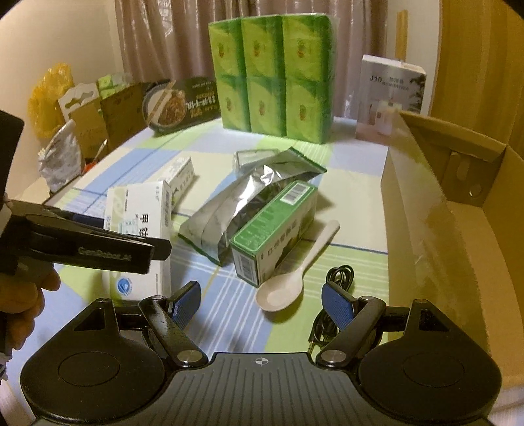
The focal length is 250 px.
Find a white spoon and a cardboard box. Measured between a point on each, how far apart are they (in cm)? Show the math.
White spoon: at (279, 292), depth ≈ 22.8 cm
Cardboard box: at (259, 247), depth ≈ 20.5 cm
Gap in the image plane ≈ 4.8 cm
Depth gap = 22.8 - 20.5 = 2.3 cm
Total distance = √(gap in the image plane² + depth gap²) = √(4.8² + 2.3²) = 5.3 cm
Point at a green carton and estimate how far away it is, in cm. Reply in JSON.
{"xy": [266, 93], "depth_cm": 43.7}
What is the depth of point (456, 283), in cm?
9.2
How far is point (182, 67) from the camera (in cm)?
132.7
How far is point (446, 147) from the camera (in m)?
0.265
